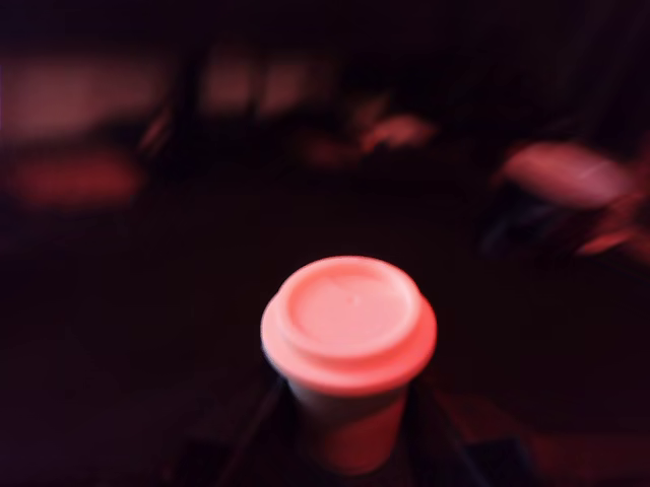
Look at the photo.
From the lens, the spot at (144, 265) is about 0.326 m away.
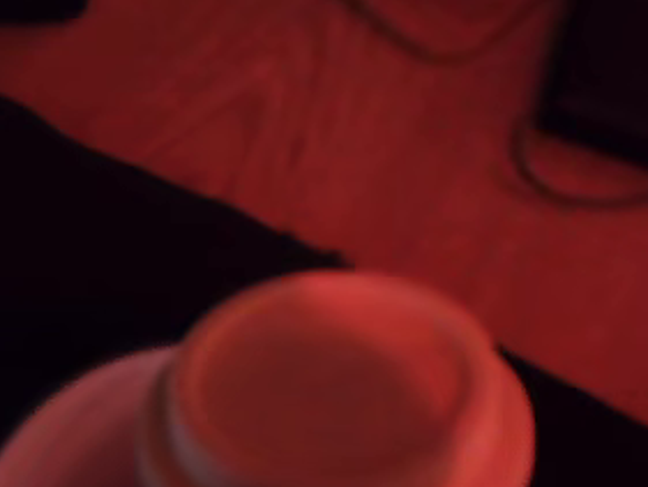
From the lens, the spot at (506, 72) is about 0.356 m away.
